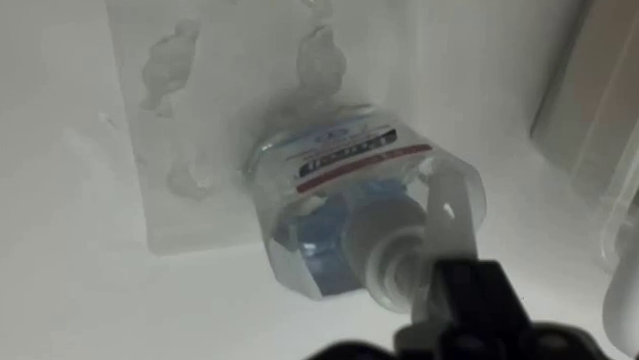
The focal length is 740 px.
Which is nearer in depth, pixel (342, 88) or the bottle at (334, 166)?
bottle at (334, 166)
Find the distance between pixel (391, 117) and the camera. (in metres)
0.301
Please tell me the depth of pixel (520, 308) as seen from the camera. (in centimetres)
14.1
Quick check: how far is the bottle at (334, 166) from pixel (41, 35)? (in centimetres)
13.7
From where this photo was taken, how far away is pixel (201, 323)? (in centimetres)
34.6
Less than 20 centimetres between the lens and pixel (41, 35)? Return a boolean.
false
